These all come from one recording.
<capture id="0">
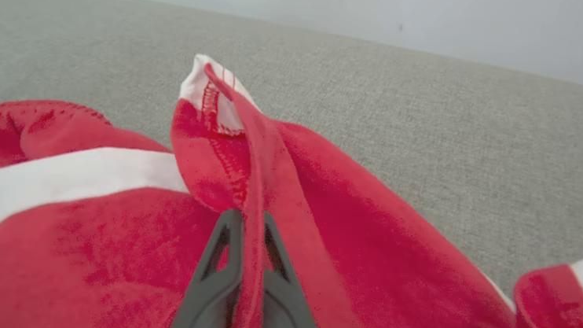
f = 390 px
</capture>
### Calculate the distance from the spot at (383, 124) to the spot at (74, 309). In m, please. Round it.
approx. 0.18 meters

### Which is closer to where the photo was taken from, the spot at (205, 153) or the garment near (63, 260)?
the garment near (63, 260)

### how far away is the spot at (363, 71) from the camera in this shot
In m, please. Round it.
approx. 0.28 meters

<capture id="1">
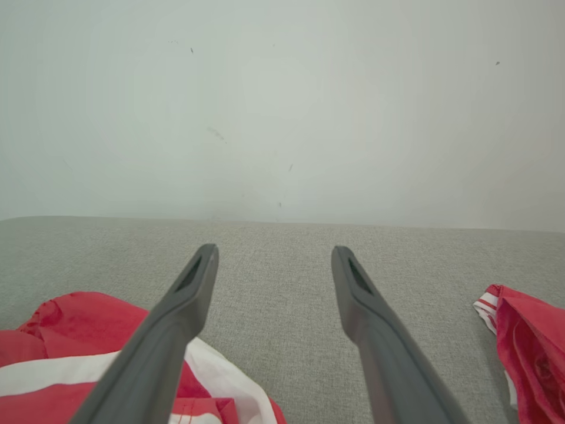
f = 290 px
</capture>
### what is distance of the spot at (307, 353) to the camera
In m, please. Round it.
approx. 0.22 meters

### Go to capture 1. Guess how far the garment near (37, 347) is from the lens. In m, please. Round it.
approx. 0.20 meters

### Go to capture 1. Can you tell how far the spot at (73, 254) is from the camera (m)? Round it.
approx. 0.37 meters

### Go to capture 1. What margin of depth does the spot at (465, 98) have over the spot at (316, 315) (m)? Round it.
approx. 0.29 meters

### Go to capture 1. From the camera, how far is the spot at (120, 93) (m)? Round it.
approx. 0.64 meters

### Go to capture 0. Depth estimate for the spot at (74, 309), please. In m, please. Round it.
approx. 0.10 meters

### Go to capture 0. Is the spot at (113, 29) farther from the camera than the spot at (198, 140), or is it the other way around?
the spot at (113, 29)

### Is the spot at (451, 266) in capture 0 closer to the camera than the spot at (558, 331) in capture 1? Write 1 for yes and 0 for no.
1

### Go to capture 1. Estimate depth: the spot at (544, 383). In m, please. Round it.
approx. 0.17 meters

